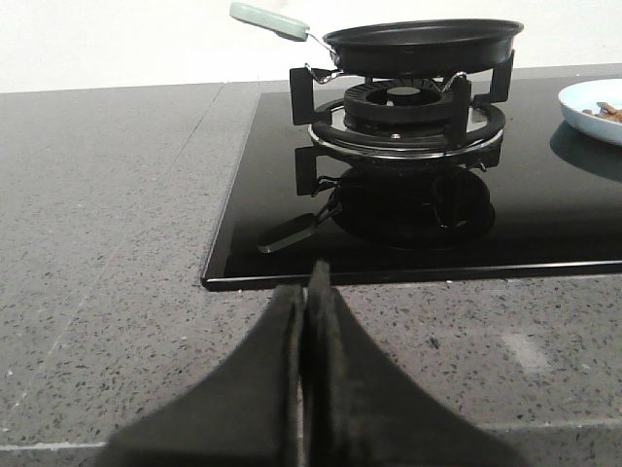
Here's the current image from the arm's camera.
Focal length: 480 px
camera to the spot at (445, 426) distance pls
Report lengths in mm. ~63mm.
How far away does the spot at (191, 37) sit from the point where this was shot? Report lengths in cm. ~66.8cm.
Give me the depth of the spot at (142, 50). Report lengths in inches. ~26.5in.
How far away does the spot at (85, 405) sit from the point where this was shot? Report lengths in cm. ~18.4cm.
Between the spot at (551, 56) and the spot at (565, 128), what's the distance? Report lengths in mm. ~326mm.
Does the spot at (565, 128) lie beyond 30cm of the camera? Yes.
